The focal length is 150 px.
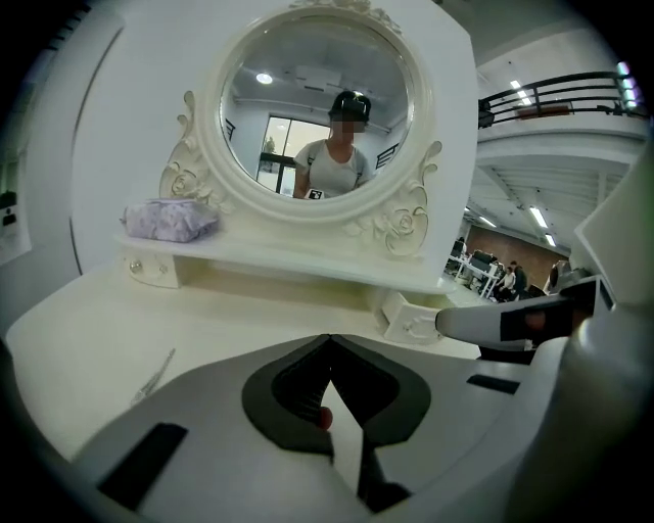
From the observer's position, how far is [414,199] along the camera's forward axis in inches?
12.71

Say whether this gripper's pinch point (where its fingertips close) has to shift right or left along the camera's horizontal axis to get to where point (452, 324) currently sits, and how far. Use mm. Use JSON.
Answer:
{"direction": "right", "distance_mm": 84}

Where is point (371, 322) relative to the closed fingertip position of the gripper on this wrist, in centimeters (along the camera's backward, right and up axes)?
(-16.4, 7.2, -6.3)

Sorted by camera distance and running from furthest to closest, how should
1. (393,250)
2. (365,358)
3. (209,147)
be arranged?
1. (393,250)
2. (209,147)
3. (365,358)

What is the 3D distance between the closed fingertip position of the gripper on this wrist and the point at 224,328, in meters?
0.178

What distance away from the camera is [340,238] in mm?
339

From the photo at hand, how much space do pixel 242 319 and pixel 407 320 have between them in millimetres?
253

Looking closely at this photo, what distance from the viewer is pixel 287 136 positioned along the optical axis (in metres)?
3.390

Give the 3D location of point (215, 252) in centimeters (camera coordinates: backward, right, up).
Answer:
(-20.4, -17.3, 1.2)

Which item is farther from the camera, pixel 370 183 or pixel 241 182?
pixel 370 183

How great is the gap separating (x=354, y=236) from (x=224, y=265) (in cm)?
30.4

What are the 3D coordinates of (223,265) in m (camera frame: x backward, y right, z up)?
(-0.314, -0.243, -0.011)

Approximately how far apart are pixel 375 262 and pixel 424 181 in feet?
0.756

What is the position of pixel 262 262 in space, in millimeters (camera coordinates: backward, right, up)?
(-220, -100, -2)

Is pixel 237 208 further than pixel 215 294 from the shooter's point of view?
Yes

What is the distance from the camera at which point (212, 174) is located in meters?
0.246

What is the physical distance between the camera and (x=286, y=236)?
0.322 metres

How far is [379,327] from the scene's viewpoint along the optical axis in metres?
0.263

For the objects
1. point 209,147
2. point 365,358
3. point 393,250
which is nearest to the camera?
point 365,358

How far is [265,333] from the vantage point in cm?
19.9

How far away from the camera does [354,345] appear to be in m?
0.087

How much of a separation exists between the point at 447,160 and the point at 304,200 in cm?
40.3

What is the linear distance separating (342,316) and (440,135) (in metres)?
0.509

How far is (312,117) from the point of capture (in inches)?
125.91

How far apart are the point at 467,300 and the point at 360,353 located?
4.368 meters

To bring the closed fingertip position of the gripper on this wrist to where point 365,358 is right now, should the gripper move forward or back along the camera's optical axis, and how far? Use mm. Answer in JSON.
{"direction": "back", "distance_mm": 38}

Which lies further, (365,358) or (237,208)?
(237,208)
